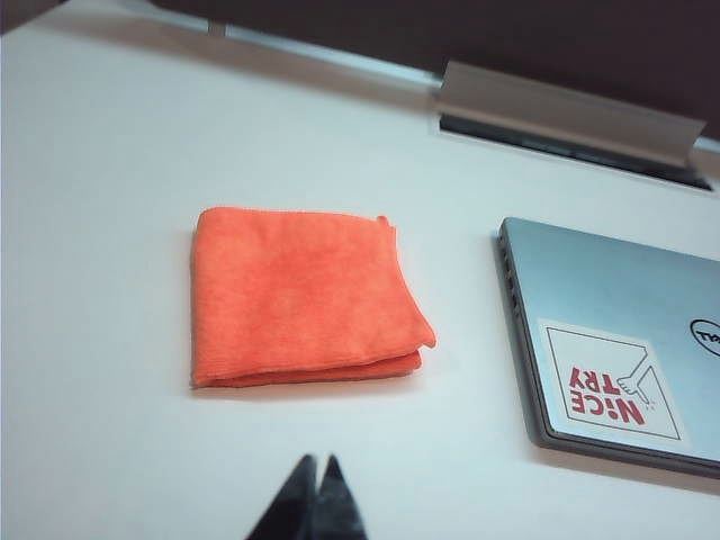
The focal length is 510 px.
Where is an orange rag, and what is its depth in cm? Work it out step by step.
Position in the image: (300, 295)
Endpoints: (192, 296), (411, 296)
Size in the image = 411 - 192 = 219 px
Actual size ~ 15.0 cm
Depth = focal length * actual size / size in the image = 510 * 15.0 / 219 = 34.9 cm
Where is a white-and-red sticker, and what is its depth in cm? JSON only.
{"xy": [611, 379], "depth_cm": 35.2}
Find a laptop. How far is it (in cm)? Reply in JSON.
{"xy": [615, 317], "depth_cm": 40.1}
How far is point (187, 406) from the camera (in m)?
0.29
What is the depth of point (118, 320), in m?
0.33
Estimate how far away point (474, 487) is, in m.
0.29
